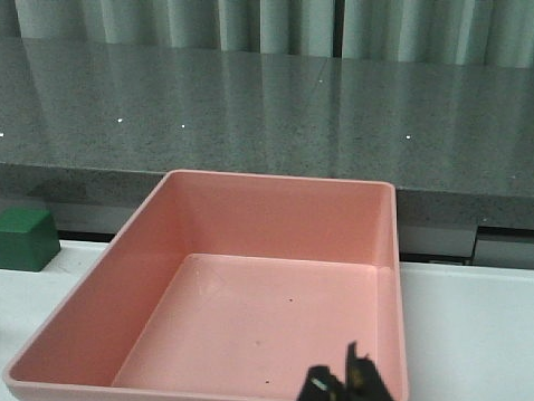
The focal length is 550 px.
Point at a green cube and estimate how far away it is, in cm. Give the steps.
Location: (21, 237)
Edge pixels: (22, 208), (22, 269)
Size in pixels = 269 - 208 = 61 px
True size ≈ 6.8 cm
Distance = focal length * true size / size in pixels = 550 * 6.8 / 61 = 61.3 cm
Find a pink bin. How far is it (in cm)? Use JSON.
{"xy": [161, 376], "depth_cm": 46.3}
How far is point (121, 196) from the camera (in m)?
0.616
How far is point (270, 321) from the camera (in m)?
0.532
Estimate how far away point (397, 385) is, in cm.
34.2
